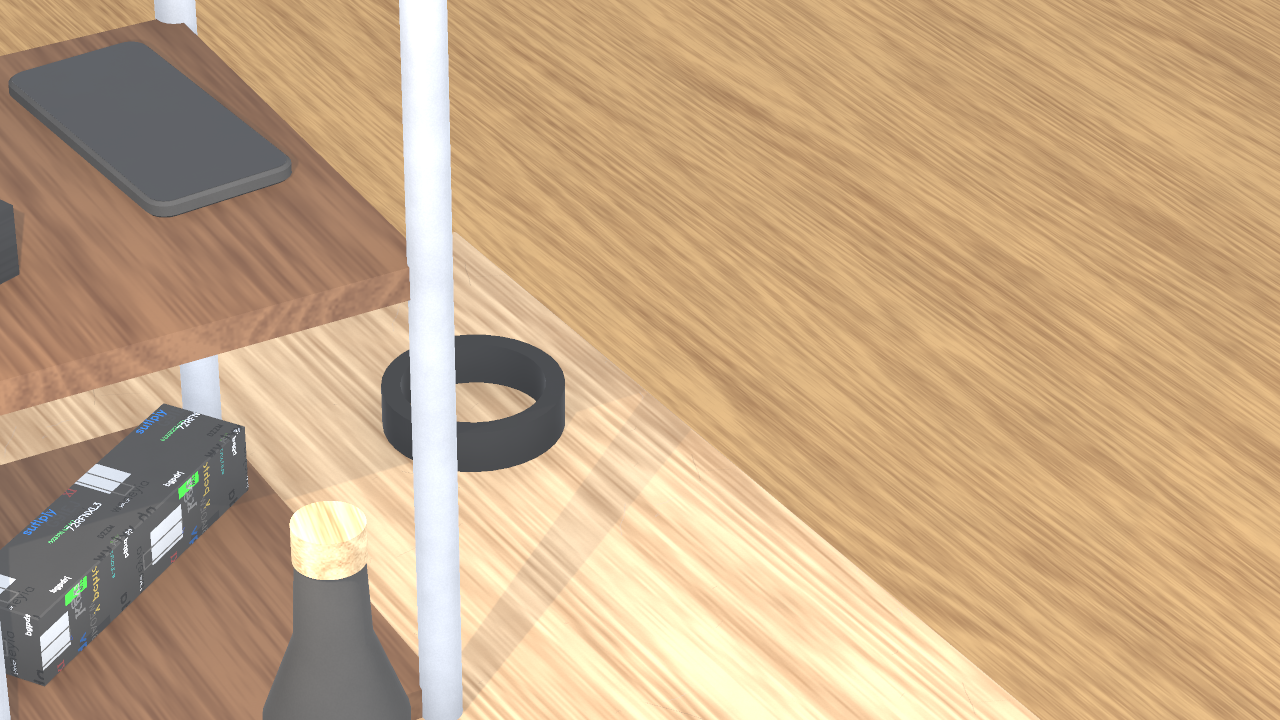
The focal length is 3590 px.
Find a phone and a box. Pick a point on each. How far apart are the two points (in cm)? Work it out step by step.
Phone: at (149, 129), depth ≈ 162.9 cm
Box: at (114, 536), depth ≈ 169.8 cm
Gap across the image ≈ 19.0 cm
Depth gap = 169.8 − 162.9 = 6.9 cm
Straight-line distance = √(gap across the image² + depth gap²) = √(19.0² + 6.9²) = 20.2 cm
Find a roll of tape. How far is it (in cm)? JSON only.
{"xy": [494, 435], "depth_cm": 183.7}
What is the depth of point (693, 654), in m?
1.716
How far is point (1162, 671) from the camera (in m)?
2.803
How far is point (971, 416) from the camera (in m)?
3.111
